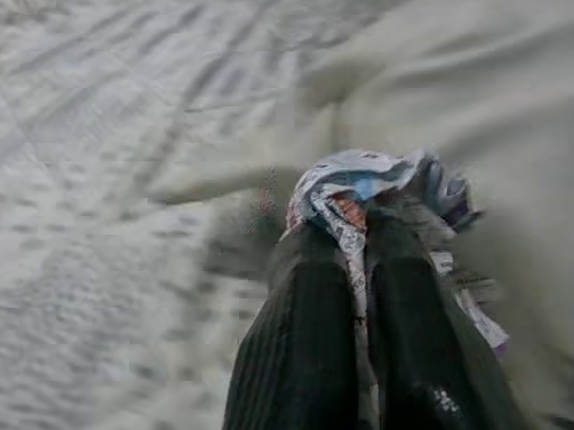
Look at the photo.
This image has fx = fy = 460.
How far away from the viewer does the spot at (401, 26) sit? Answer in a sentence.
It's roughly 0.196 m from the lens.
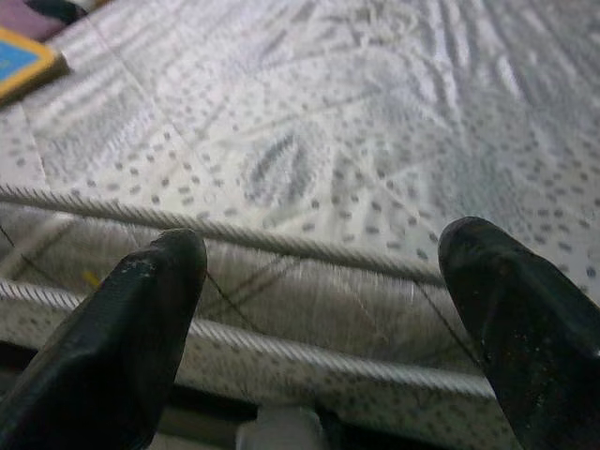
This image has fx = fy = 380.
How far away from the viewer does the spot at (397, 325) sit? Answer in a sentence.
It's roughly 0.232 m from the lens.
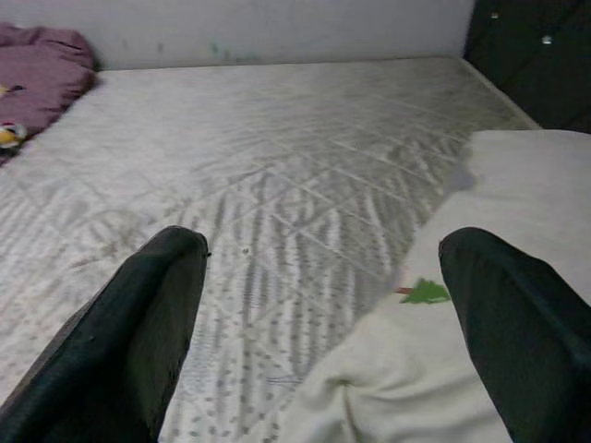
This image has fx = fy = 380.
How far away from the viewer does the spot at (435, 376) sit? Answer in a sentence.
It's roughly 0.310 m from the lens.
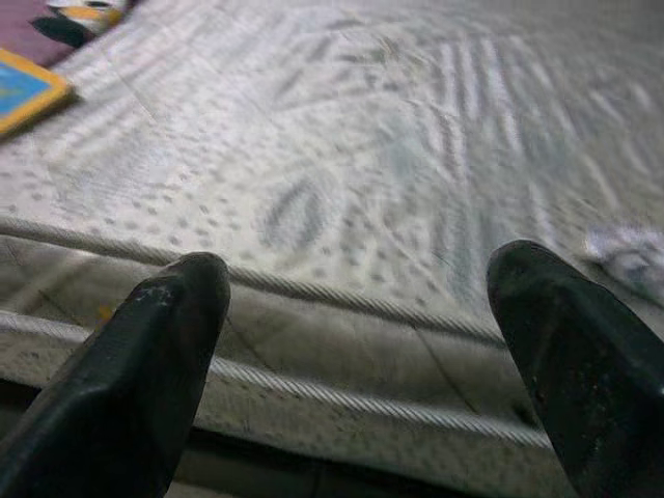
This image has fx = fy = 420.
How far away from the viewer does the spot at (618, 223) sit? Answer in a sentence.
It's roughly 0.383 m from the lens.
